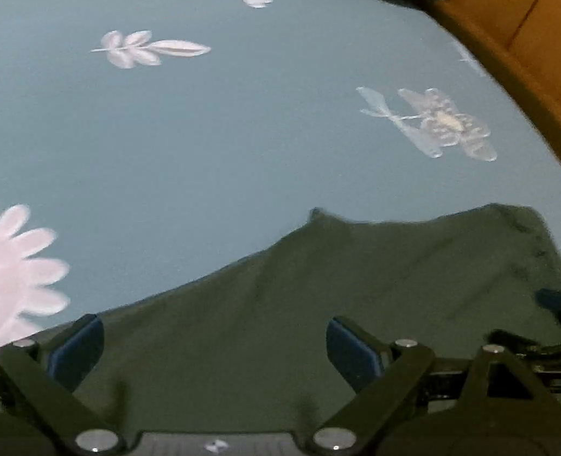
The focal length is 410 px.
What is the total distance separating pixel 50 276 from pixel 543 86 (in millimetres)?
853

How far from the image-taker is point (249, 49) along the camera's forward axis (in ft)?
1.448

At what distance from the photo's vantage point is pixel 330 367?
0.234m

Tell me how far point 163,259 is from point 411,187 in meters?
0.255

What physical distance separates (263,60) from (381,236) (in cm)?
25.3

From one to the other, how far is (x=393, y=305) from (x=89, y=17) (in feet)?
1.433

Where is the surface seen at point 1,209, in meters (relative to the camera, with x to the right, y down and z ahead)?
(-0.182, -0.012, 0.221)

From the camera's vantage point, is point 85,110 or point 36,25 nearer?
point 85,110

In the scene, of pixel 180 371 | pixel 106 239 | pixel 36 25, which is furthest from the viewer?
pixel 36 25

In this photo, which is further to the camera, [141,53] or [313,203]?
[141,53]

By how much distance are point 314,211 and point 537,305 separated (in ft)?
0.834

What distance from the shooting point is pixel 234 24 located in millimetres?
471

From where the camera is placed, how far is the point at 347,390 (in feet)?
0.755

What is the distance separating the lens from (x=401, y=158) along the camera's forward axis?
41.2 centimetres

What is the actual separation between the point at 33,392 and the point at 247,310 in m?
0.175

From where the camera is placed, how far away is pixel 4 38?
322mm

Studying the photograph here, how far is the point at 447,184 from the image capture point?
0.416 meters

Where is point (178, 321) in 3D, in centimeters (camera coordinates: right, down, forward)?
(-5.6, 5.2, 21.5)

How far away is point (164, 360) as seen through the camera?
200 millimetres

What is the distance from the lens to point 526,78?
2.189ft

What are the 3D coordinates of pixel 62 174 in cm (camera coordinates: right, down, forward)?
(-15.3, -3.8, 25.5)

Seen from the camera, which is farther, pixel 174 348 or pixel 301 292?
pixel 301 292

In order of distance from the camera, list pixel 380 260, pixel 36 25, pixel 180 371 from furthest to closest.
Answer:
pixel 36 25 → pixel 380 260 → pixel 180 371
